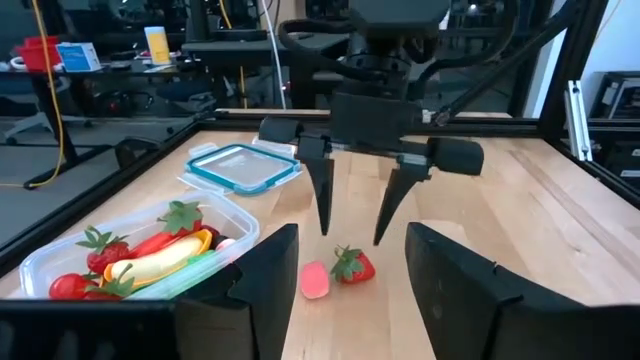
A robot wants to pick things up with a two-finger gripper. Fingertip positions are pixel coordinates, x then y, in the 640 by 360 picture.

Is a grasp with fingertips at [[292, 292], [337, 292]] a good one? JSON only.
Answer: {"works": true}

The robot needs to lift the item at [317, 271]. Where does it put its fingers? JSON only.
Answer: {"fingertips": [[290, 288], [339, 286]]}

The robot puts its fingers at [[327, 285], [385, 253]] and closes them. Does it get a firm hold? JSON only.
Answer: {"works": false, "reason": "blocked"}

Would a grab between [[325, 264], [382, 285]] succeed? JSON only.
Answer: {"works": true}

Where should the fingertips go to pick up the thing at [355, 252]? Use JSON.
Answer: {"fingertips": [[329, 261], [378, 286]]}

